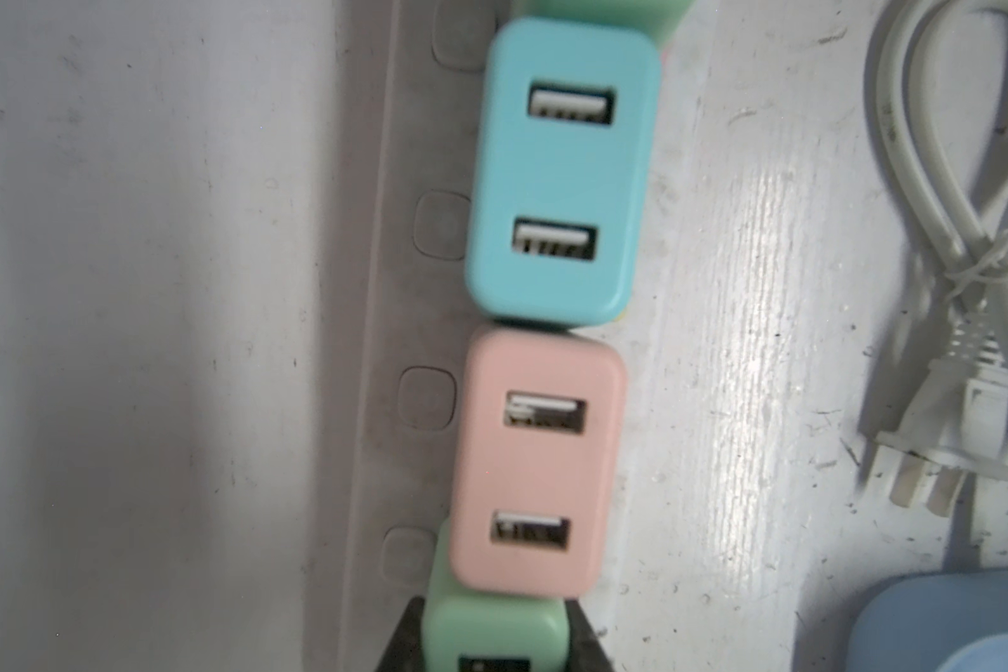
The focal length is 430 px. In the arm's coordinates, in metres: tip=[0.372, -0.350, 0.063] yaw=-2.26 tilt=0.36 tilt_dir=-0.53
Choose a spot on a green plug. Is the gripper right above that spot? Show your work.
Green plug: pixel (496, 641)
Going straight down, the gripper lands at: (488, 619)
Offset right in the picture ≈ 0.002 m
Offset up in the picture ≈ 0.010 m (measured parallel to the ground, though from here the point appears below the landing spot)
Picture right, in the arm's axes = (cos(yaw), sin(yaw)) = (cos(-2.26), sin(-2.26)) = (-0.636, -0.772)
Picture up, in the arm's axes = (-sin(yaw), cos(yaw)) = (0.772, -0.636)
Move = offset right * picture right + offset up * picture up = 0.002 * (-0.636, -0.772) + 0.010 * (0.772, -0.636) = (0.006, -0.008) m
Target = tip + move = (0.372, -0.350) + (0.006, -0.008) = (0.378, -0.358) m
Distance to move = sqrt(0.006^2 + (-0.008)^2) = 0.010 m
Lined up (within 0.02 m)? 0.010 < 0.02, so yes
